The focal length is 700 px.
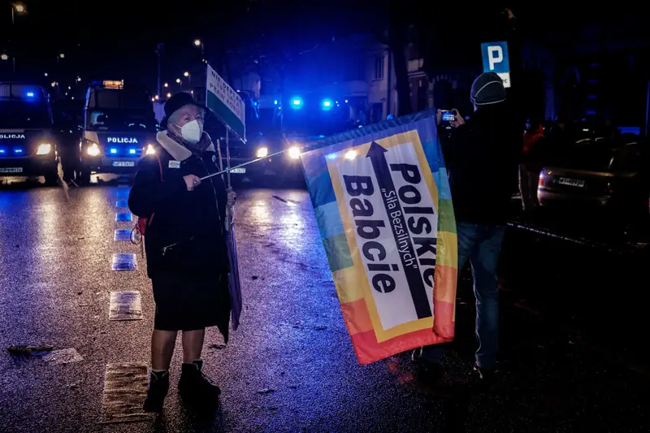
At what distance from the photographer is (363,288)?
4281mm

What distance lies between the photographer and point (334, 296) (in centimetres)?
746

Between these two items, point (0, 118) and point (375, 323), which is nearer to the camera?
point (375, 323)

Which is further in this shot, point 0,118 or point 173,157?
point 0,118

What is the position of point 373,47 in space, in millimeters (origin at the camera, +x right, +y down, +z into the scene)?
(4186, -14632, 60406)

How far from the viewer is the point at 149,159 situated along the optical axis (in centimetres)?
440

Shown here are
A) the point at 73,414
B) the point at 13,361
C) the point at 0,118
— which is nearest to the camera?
the point at 73,414

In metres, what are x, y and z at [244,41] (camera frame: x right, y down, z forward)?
(-6.59, -14.25, 56.91)

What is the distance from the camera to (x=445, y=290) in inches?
173

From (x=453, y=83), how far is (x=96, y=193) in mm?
29515

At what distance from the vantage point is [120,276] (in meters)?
8.29

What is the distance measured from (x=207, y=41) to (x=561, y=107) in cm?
5230

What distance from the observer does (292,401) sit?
178 inches

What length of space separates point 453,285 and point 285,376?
1.42 meters

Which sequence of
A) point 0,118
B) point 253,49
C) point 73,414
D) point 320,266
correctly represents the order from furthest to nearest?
point 253,49 > point 0,118 > point 320,266 > point 73,414

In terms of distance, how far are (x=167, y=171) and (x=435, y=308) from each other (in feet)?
6.21

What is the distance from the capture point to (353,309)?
14.0 feet

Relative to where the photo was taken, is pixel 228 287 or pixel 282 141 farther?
pixel 282 141

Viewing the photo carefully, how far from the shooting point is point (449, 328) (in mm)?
4398

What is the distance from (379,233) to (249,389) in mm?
1418

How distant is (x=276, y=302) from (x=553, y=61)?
83.2ft

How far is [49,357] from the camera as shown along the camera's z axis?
5.29m

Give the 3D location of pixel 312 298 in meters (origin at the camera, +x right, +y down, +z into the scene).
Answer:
(-0.13, 0.86, 7.30)
